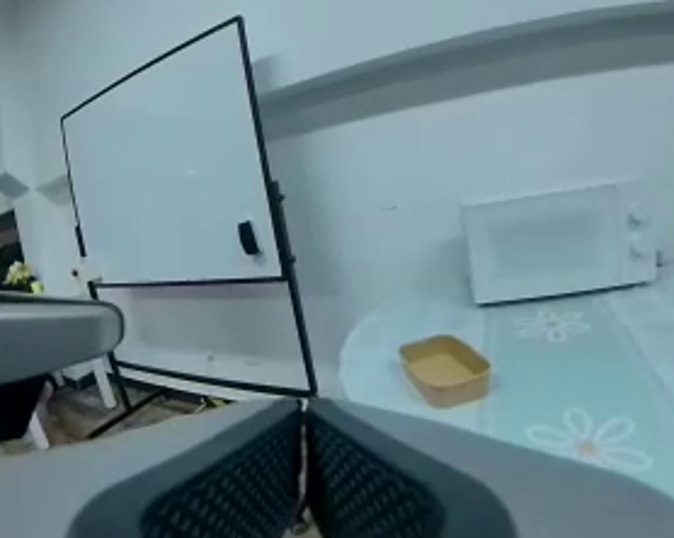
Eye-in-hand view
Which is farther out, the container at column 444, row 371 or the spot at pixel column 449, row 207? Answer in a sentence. Checking the container at column 444, row 371 against the spot at pixel column 449, row 207, the farther from the camera turns out to be the spot at pixel column 449, row 207.
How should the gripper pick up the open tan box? Grip one of its side walls from above with light force so the thin wall doesn't bend.
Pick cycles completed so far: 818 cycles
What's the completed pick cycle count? 818 cycles
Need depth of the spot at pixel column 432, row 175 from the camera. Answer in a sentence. The scene depth at the spot at pixel column 432, row 175 is 1.20 m.
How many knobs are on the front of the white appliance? There are two knobs.
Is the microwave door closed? Yes, the microwave door is shut.
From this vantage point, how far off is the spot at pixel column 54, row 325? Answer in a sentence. The distance from the camera to the spot at pixel column 54, row 325 is 0.14 m.
